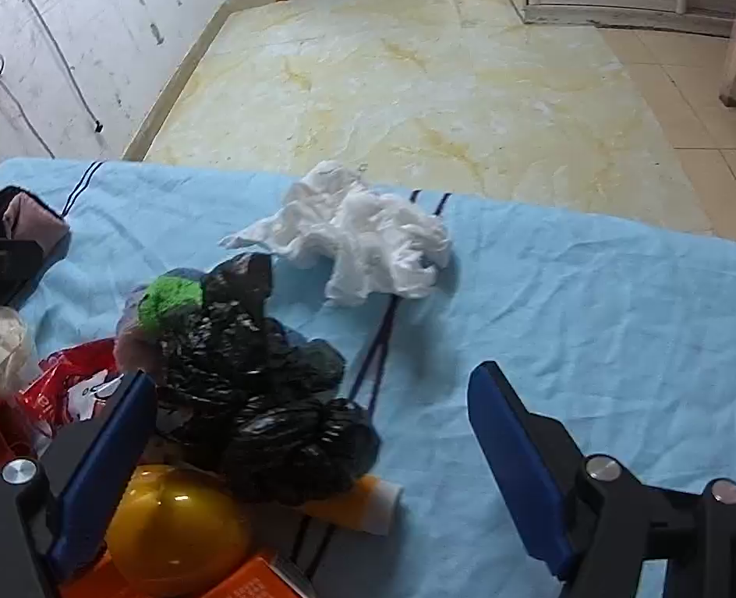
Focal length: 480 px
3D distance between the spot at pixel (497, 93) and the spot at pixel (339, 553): 157.6 centimeters
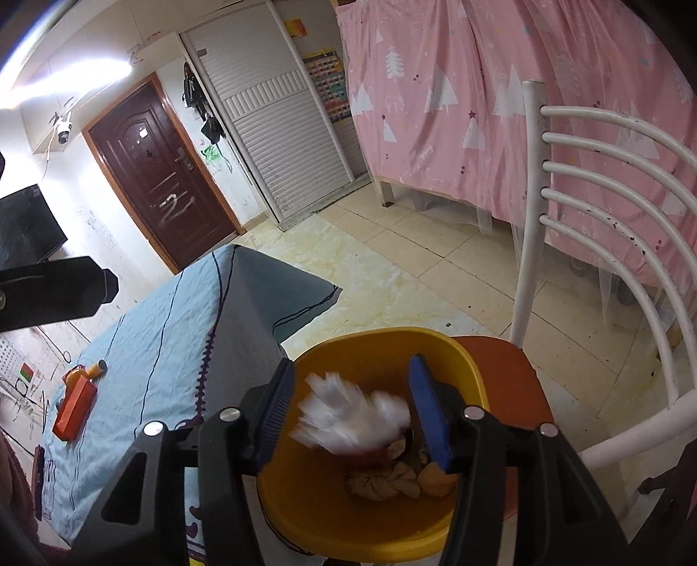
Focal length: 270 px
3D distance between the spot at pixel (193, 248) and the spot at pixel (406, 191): 214.9 centimeters
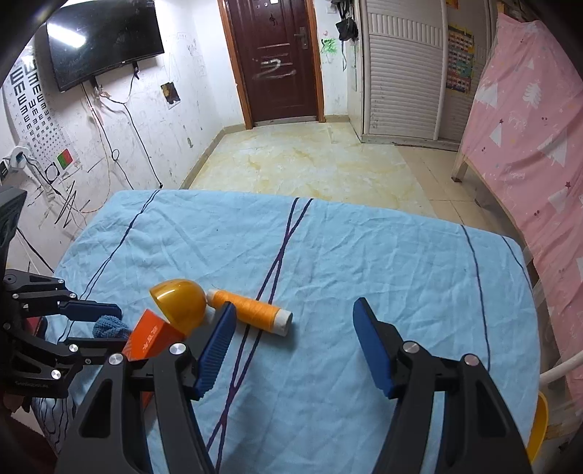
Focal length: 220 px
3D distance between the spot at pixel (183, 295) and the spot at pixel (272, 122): 261.7 centimeters
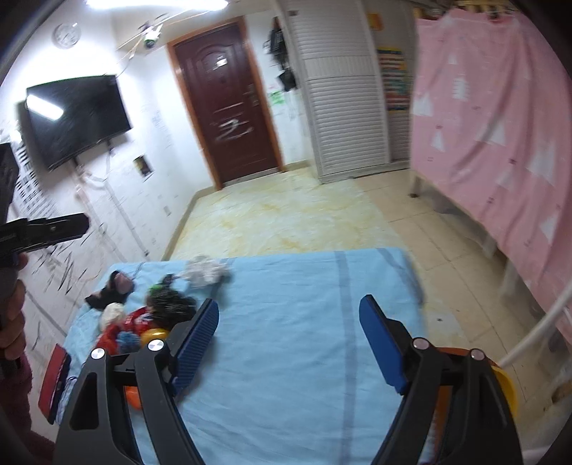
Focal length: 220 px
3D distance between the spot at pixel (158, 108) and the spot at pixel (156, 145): 52.8 centimeters
